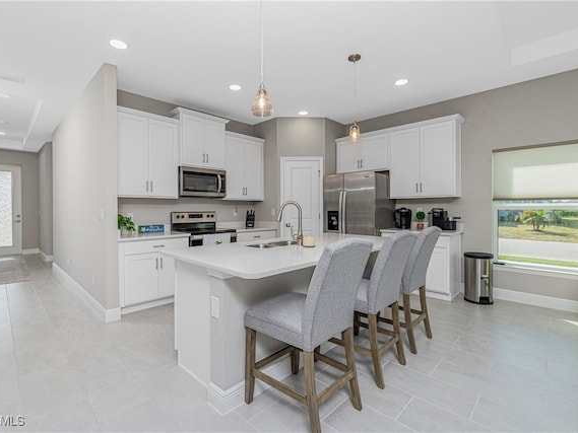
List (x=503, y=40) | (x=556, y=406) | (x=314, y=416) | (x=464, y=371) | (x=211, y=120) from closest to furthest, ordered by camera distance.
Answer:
(x=314, y=416) → (x=556, y=406) → (x=464, y=371) → (x=503, y=40) → (x=211, y=120)

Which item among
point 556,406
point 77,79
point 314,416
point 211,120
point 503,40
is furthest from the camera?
point 211,120

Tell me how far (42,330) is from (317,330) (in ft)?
9.58

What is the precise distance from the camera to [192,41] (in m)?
2.74

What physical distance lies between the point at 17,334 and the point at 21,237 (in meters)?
5.97

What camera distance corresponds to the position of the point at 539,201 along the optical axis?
3799 millimetres

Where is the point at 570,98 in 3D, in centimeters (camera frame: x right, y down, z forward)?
(316, -132, 348)

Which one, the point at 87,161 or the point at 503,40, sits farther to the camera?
the point at 87,161

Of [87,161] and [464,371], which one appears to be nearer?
[464,371]

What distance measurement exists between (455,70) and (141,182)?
12.9 feet

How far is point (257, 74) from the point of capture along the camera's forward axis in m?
3.47

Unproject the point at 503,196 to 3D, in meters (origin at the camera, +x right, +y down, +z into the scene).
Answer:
(2.79, -0.27, 4.01)

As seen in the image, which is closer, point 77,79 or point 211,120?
point 77,79

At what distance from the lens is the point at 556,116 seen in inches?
140

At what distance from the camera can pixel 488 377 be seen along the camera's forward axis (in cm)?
214

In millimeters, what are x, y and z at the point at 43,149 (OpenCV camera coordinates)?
(-5561, -1516, 6589)

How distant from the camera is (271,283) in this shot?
2065mm

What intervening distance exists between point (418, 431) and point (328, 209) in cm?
351

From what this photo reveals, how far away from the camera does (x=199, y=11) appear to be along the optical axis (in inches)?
91.8

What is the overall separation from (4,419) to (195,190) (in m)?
3.01

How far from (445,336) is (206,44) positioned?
11.6 feet

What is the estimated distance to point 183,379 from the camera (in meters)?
2.06

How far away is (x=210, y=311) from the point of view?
1.80 m
